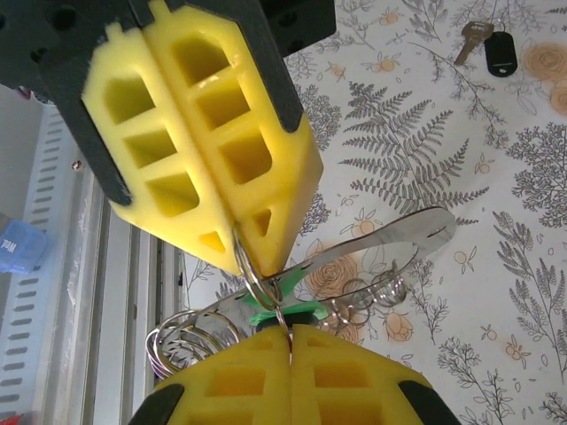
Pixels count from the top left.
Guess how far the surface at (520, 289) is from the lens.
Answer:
22.5 centimeters.
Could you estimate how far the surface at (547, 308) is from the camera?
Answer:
21.9 centimeters.
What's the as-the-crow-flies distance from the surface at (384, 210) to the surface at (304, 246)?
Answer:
6.7 centimeters.
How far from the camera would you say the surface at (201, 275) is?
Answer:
26.6 centimeters.
